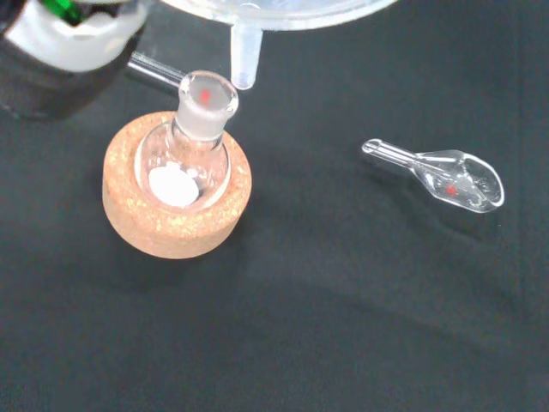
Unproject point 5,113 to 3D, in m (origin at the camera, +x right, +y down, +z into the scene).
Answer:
(-0.152, -0.052, 0.297)

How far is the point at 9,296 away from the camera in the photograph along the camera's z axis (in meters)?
0.254

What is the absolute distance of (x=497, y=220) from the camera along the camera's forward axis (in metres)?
0.382

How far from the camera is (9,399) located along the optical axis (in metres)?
0.236

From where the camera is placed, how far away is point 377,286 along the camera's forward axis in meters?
0.324

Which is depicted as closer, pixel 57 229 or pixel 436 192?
pixel 57 229

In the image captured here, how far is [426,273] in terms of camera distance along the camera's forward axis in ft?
1.117

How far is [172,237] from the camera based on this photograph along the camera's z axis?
26.6 cm

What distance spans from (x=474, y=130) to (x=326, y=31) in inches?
5.57

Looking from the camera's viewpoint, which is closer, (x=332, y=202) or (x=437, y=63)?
(x=332, y=202)

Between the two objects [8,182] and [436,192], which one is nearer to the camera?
[8,182]

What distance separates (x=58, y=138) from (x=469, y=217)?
10.83 inches

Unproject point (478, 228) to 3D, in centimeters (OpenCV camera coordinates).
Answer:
(14.2, 1.5, 37.2)

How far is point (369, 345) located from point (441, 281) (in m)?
0.072

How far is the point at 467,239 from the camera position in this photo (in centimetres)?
36.5

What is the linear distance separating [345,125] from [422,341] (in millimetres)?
156

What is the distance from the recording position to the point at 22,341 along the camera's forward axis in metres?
0.248

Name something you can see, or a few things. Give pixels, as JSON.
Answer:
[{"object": "small glass scoop", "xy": [443, 175]}]
